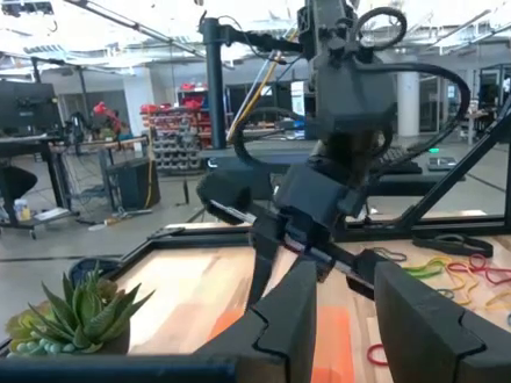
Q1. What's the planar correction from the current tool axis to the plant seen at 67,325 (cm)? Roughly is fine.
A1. You'd move 22 centimeters left and 15 centimeters down.

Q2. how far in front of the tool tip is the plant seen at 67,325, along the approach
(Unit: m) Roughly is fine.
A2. 0.17 meters ahead.

